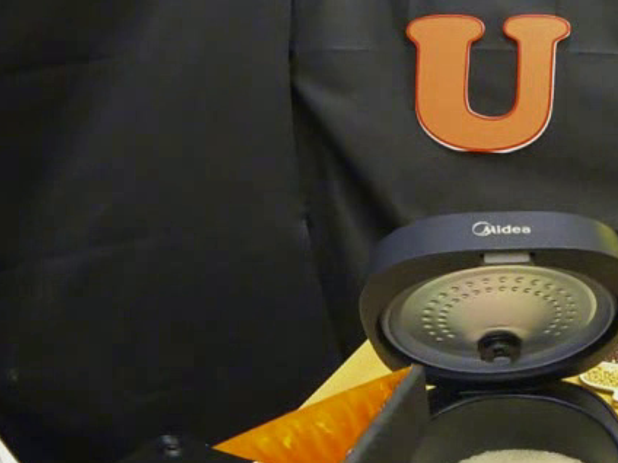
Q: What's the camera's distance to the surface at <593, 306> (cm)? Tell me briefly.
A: The depth of the surface at <593, 306> is 31.8cm.
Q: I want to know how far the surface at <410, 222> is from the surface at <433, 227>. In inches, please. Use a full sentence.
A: The distance of the surface at <410, 222> from the surface at <433, 227> is about 25.4in.
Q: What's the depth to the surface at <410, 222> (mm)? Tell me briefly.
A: The depth of the surface at <410, 222> is 923mm.
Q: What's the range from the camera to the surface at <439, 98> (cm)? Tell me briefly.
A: The surface at <439, 98> sits 82.6cm from the camera.
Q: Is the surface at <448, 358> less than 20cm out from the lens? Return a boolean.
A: False
